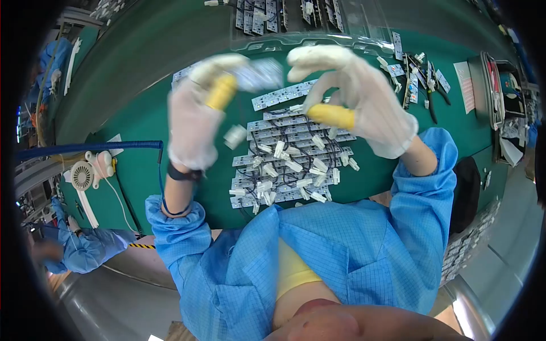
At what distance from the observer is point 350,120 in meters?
0.146

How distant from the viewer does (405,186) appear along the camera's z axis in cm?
26.4

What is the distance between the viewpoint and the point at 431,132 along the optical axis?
10.45 inches

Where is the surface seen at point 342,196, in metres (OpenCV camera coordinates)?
(0.124, 0.064, 0.340)

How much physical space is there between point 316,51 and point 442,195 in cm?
31.8

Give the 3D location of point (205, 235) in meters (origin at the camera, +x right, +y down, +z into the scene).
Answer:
(-0.142, 0.130, 0.287)

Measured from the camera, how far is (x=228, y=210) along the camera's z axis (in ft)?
1.269

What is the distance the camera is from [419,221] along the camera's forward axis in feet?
0.671

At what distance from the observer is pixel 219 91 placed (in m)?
0.153

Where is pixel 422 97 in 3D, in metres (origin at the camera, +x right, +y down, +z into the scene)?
(0.310, -0.150, 0.272)

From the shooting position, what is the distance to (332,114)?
5.84 inches

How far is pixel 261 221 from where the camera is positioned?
0.823 ft

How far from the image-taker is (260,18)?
234 millimetres
